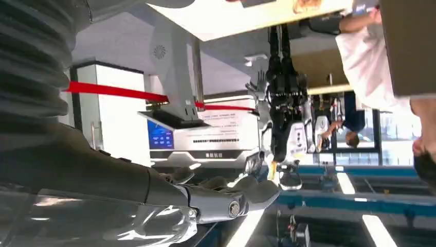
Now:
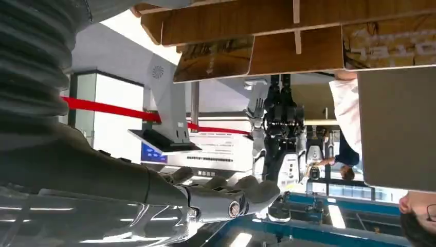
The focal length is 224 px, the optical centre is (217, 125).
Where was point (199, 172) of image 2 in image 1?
[206, 154]
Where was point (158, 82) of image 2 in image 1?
[161, 62]
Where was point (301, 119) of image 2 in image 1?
[304, 88]
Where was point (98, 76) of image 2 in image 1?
[97, 67]
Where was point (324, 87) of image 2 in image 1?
[326, 52]
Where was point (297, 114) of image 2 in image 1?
[300, 83]
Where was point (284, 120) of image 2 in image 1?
[288, 90]
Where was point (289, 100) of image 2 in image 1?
[291, 69]
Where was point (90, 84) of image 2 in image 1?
[90, 75]
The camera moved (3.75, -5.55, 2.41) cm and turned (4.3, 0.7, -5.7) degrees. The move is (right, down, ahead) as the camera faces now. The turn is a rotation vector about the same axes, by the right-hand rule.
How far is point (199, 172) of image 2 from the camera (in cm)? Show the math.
Same point in image 1: (206, 154)
Lens distortion: small
Without the rotation = (206, 154) rotated by (-4.3, -0.7, 5.7) degrees = (199, 170)
Parallax in y = 170 - 172 = -2 px, too small to triangulate
Estimated depth: about 783.0 cm
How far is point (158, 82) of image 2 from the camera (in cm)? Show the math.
Same point in image 1: (161, 62)
Lens distortion: small
Without the rotation = (161, 62) rotated by (-4.3, -0.7, 5.7) degrees = (165, 74)
Parallax in y = 74 - 82 = -8 px, too small to triangulate
Estimated depth: about 146.2 cm
